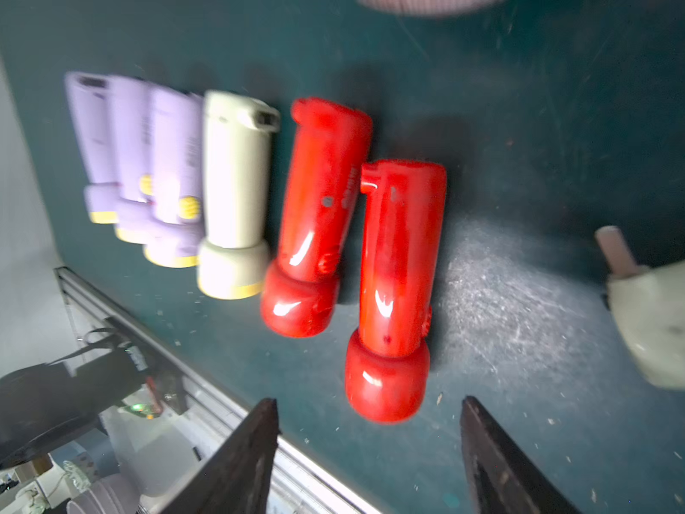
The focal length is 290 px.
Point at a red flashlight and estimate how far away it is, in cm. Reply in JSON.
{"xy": [332, 141], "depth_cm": 13.8}
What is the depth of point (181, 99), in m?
0.192
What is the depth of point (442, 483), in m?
0.196
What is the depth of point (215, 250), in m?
0.193
